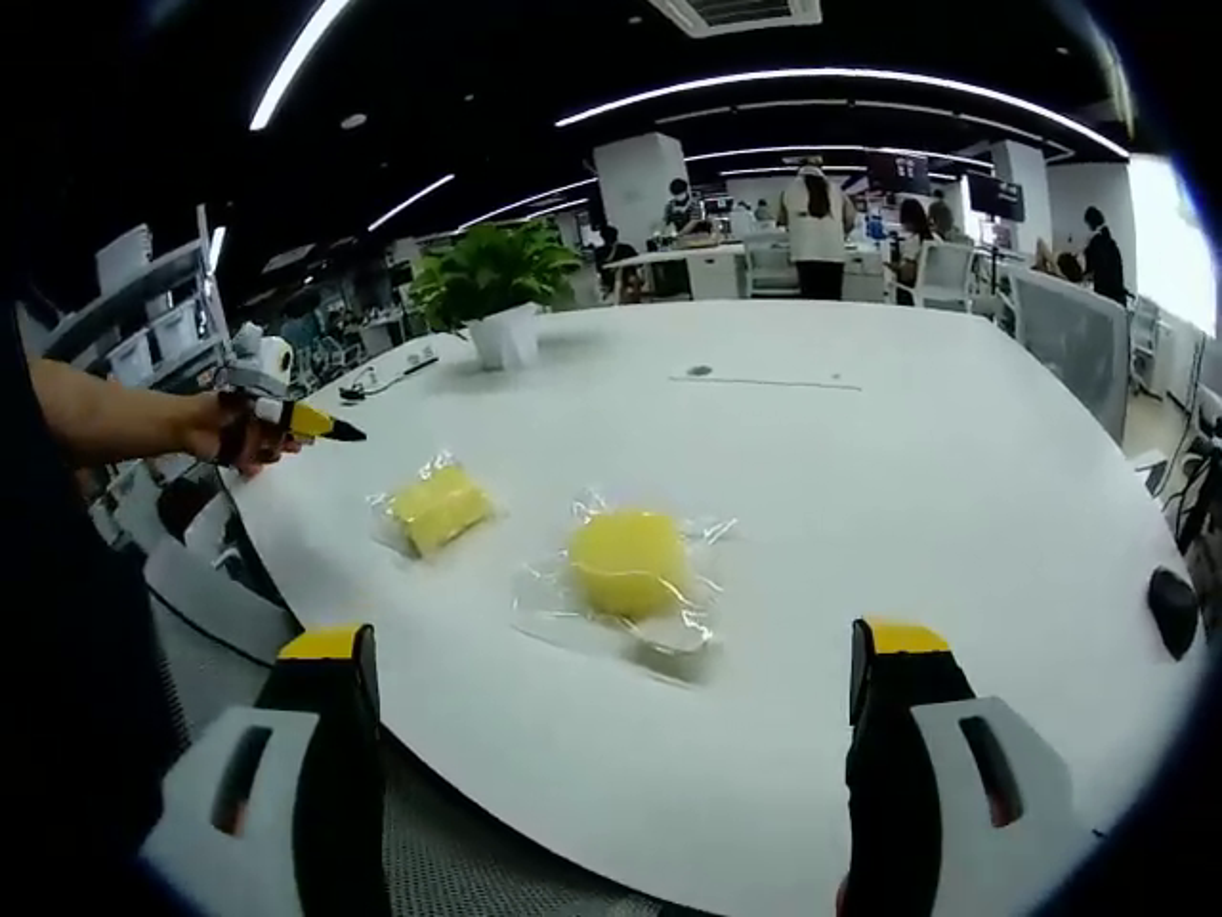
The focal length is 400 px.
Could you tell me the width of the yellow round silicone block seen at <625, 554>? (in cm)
Approximately 8 cm.

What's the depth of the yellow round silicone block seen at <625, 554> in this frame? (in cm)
Approximately 26 cm.

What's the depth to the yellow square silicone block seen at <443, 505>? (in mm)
Approximately 355 mm.

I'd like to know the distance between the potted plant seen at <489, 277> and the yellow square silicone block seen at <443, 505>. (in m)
Approximately 0.51 m.

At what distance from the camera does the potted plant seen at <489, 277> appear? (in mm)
Approximately 689 mm.

